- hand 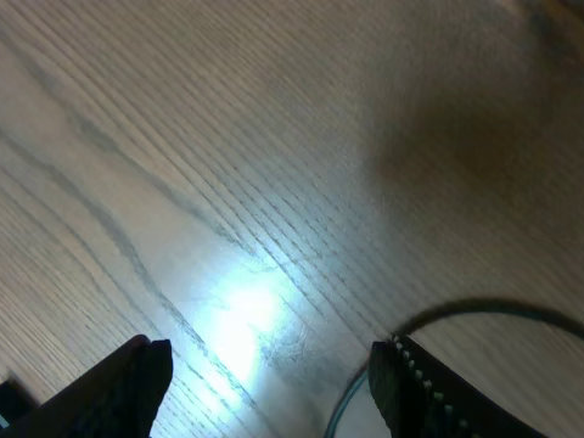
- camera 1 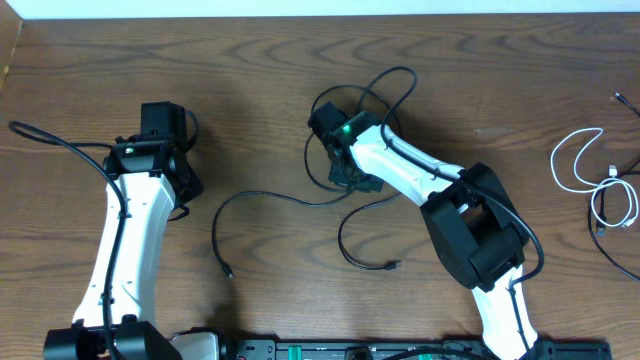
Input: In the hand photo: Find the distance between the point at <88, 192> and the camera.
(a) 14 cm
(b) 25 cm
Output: b
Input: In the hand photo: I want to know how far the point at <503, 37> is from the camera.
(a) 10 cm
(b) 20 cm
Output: b
